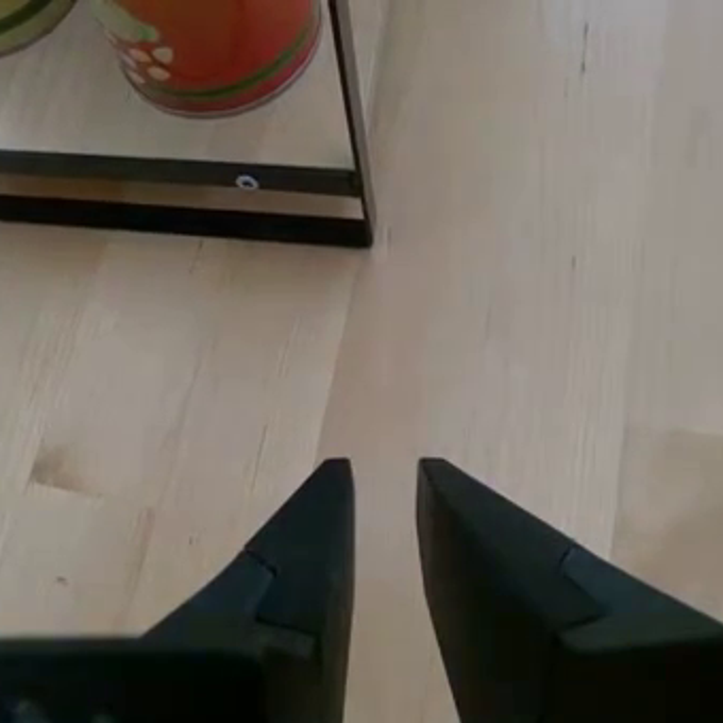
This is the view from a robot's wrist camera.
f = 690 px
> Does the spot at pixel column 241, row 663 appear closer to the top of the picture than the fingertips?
no
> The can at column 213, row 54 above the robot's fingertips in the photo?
yes
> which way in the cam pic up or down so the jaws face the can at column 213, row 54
up
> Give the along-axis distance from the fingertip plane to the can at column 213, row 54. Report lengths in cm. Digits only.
11.4
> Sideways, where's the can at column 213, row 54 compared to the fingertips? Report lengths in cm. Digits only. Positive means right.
-4.2
